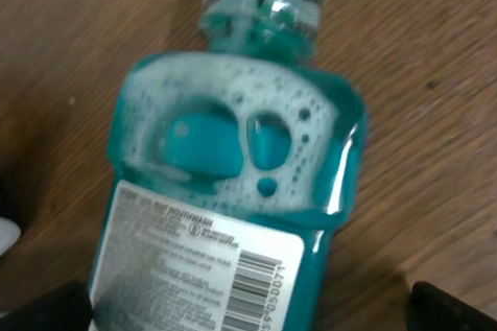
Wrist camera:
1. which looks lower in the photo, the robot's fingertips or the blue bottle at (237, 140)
the robot's fingertips
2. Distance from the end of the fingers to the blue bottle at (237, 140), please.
45 millimeters
